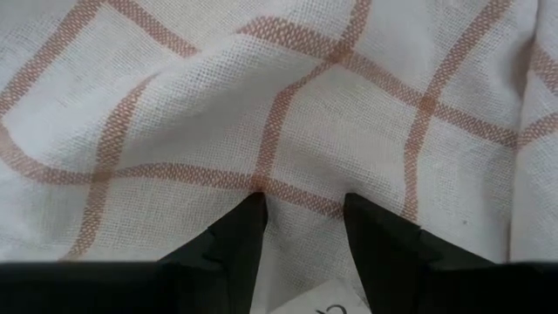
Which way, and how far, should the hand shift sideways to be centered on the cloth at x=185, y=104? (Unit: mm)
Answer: left 41
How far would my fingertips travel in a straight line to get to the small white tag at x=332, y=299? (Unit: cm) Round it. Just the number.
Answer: 3
